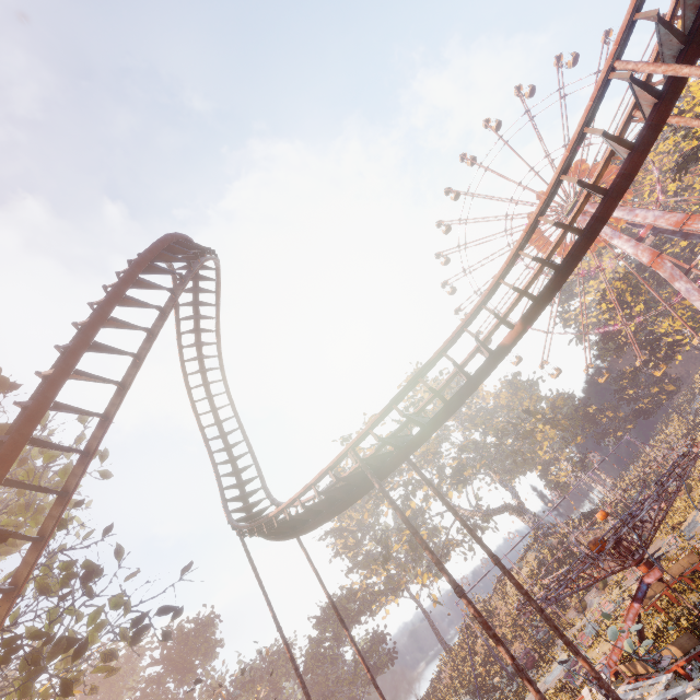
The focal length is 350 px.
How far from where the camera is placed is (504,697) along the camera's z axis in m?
24.8

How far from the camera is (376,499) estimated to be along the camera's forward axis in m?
43.0

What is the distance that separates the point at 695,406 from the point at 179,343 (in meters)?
75.3

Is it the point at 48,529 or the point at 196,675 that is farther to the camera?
the point at 196,675

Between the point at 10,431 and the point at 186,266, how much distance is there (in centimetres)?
1099

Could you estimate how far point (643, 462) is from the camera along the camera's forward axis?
57062mm

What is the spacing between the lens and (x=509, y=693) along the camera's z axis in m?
25.7

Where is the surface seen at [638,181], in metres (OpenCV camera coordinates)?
(52.26, -30.64, 63.47)

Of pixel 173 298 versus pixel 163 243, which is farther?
pixel 163 243

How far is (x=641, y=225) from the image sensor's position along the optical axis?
43.6 m

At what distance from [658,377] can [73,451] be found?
72.9 metres

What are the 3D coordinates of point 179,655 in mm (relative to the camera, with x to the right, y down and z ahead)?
(-22596, 40615, 46500)

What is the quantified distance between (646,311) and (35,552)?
71496 millimetres

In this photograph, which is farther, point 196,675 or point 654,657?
point 196,675

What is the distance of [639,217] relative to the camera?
131 feet

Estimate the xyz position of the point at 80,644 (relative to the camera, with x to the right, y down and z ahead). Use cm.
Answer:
(-711, 777, 923)

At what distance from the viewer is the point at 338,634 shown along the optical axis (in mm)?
56156

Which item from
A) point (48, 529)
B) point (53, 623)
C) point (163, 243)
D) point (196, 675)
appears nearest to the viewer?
point (48, 529)

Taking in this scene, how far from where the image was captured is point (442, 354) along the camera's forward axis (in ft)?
29.7

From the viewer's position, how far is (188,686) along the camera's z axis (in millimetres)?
48219

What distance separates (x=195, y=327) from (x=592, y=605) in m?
37.1

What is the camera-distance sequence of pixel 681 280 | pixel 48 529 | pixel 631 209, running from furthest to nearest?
pixel 631 209 > pixel 681 280 > pixel 48 529

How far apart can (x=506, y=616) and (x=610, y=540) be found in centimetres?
3087
